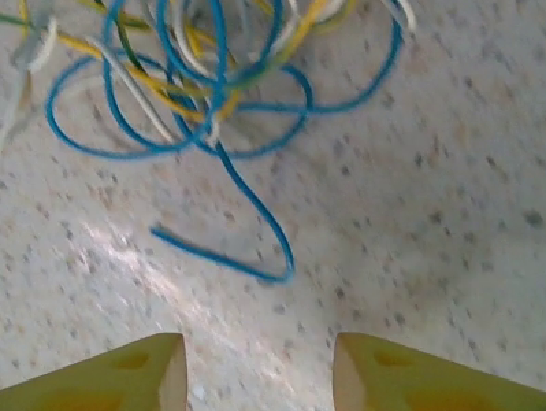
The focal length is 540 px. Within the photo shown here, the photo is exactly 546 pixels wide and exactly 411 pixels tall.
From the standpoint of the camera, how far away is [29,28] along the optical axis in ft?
0.528

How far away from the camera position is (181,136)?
152 mm

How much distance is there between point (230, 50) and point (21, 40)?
0.228 feet

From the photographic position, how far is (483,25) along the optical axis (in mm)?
133

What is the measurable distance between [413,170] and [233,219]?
0.050 m

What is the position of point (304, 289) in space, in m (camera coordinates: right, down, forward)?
(0.008, 0.022, 0.148)

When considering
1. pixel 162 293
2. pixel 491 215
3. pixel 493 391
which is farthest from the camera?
pixel 162 293

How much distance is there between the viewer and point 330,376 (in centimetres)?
14.8

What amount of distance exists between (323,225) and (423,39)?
5.5cm

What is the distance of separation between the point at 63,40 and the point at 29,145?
0.035 metres

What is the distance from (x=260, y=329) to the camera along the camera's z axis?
0.151 meters

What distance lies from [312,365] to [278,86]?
76 mm

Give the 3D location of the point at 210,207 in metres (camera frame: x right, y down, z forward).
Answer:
(-0.018, 0.000, 0.152)

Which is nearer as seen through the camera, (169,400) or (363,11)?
(169,400)

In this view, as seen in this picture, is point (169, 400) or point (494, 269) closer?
point (169, 400)

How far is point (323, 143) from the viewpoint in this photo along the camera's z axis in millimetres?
144

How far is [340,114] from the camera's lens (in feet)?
0.467

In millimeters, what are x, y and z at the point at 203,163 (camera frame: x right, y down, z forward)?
(-20, -12, 151)

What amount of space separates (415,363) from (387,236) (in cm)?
6.4

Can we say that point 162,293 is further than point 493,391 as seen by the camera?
Yes

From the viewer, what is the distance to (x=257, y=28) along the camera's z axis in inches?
5.74

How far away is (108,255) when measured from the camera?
0.523 ft

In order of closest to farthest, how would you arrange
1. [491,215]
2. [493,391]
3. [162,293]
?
[493,391]
[491,215]
[162,293]
